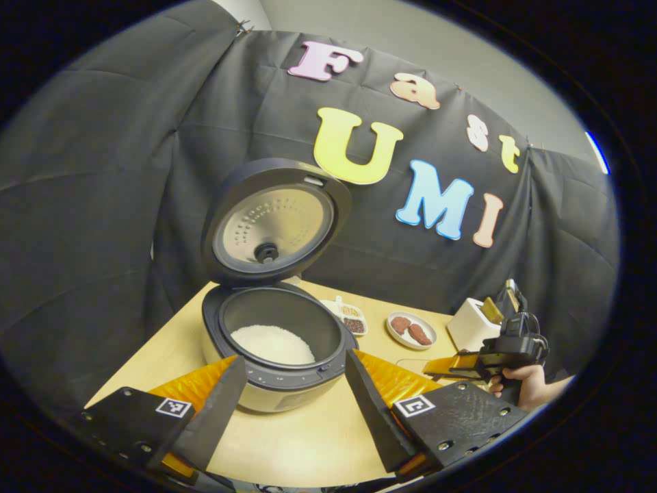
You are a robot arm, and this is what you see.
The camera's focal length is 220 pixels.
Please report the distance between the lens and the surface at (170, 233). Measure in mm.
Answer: Depth: 754mm.
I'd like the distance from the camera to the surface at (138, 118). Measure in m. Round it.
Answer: The surface at (138, 118) sits about 0.39m away.
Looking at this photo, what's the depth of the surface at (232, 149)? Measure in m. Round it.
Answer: Roughly 0.71m from the viewpoint.
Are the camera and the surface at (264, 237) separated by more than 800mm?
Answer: no
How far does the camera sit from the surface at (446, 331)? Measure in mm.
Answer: It's about 824mm away.
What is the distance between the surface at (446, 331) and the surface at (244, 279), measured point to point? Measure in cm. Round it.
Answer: About 91cm, straight-line.
